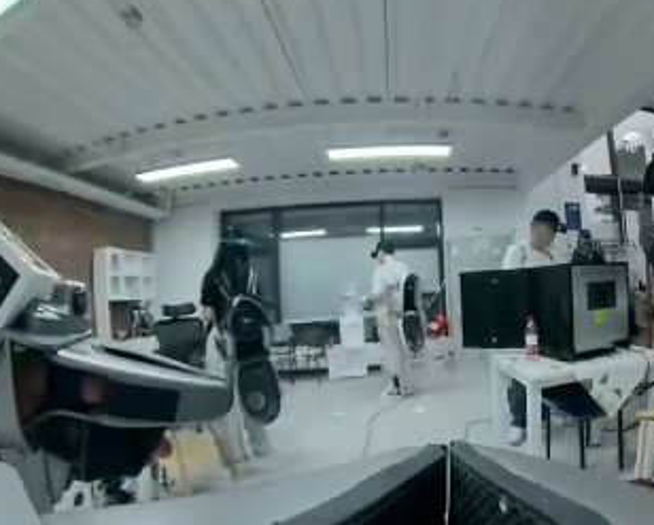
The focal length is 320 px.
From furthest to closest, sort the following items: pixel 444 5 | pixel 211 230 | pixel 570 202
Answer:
pixel 211 230 → pixel 570 202 → pixel 444 5

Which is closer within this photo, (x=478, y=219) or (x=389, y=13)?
(x=389, y=13)

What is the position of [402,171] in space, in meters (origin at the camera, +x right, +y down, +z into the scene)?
(1.058, -1.370, 4.610)

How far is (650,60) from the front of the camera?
4.479ft

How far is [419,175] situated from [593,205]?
3098mm

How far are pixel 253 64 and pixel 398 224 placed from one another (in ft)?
9.951

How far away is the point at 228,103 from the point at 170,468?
3001 millimetres

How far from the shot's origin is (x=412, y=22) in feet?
6.040

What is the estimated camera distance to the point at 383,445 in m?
2.197

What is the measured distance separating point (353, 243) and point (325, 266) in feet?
1.808

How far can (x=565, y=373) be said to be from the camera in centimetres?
105.9

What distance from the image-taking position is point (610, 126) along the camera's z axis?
2117 mm

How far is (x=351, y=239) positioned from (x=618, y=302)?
4.009 metres

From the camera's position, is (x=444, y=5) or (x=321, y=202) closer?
(x=444, y=5)

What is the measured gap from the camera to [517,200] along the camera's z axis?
168.60 inches

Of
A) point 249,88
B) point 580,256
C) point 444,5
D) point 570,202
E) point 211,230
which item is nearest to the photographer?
point 444,5

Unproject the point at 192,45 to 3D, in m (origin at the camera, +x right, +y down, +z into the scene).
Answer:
(-1.060, -1.536, 2.193)

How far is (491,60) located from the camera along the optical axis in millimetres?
2041

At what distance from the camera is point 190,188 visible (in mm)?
5396

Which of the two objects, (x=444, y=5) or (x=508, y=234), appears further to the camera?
(x=508, y=234)

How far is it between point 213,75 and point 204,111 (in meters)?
0.615

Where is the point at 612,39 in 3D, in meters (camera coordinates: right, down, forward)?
(1.832, -1.694, 1.425)

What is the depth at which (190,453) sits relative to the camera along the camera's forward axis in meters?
2.445
